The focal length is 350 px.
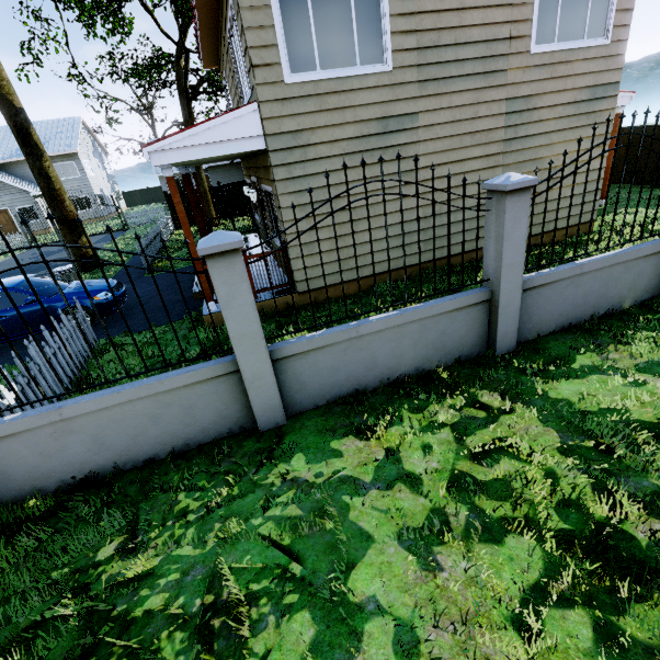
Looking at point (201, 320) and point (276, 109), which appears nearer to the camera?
point (276, 109)

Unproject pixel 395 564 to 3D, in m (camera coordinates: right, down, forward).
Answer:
(0.51, 1.83, 2.77)

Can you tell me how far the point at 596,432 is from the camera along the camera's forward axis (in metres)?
3.57

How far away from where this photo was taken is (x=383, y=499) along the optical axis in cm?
327

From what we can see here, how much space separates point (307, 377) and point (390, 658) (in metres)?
2.67

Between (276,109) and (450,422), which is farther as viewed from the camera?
(276,109)

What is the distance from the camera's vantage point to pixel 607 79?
755 centimetres

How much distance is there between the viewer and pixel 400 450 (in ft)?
12.3

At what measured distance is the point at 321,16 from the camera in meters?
5.73

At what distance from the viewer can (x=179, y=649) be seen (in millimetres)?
2532

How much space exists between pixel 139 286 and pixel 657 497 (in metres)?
12.8

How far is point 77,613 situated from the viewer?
2.88 meters

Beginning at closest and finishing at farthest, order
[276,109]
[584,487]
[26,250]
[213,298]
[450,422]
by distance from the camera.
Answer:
[584,487] < [450,422] < [276,109] < [213,298] < [26,250]

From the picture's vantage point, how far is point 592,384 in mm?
4202

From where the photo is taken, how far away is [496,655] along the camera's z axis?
2212 millimetres

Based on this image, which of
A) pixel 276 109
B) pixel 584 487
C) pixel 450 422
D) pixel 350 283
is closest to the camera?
pixel 584 487

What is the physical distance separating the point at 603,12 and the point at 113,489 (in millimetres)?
11870

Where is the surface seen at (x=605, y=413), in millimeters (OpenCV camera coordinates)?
(2971, 902, 3775)

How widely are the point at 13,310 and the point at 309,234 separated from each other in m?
7.21

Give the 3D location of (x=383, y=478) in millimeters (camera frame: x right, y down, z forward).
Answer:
(524, 1460, 3474)

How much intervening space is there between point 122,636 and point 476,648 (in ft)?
8.29

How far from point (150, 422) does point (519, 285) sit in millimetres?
4847

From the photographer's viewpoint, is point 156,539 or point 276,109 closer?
point 156,539
